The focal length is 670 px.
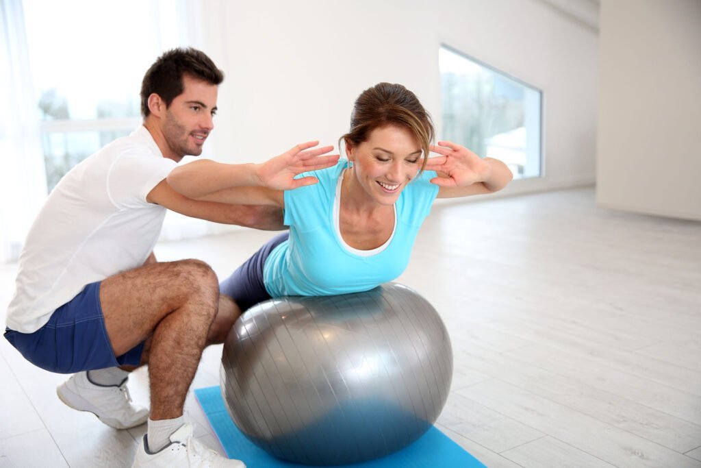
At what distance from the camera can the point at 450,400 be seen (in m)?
2.16

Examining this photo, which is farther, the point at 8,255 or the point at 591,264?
the point at 8,255

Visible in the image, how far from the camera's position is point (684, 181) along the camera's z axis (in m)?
4.69

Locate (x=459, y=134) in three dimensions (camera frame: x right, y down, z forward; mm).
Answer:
(1125, -1022, 6859)

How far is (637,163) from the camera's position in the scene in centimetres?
499

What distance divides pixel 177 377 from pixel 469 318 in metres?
1.60

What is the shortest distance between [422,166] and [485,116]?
18.3 ft

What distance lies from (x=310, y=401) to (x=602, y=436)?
0.86m

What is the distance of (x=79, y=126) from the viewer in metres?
5.02

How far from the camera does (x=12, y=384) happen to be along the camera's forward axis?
243cm

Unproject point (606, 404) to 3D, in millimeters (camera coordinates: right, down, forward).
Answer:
(795, 530, 2070)

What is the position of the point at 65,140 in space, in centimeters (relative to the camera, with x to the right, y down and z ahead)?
(-215, -70, 501)

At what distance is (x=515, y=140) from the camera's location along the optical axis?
728 centimetres

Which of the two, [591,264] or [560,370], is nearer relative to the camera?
[560,370]

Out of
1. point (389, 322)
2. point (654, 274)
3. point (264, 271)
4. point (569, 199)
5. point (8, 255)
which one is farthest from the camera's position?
point (569, 199)

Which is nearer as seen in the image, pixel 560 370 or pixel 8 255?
pixel 560 370

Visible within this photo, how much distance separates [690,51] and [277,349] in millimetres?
4078

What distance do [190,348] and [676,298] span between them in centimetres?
237

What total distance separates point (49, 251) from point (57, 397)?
775 mm

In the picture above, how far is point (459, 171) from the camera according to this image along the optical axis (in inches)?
69.4

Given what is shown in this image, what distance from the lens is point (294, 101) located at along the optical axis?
5.68m

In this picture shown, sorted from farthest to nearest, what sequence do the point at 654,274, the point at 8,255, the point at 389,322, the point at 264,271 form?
the point at 8,255, the point at 654,274, the point at 264,271, the point at 389,322

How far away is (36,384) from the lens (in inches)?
95.7
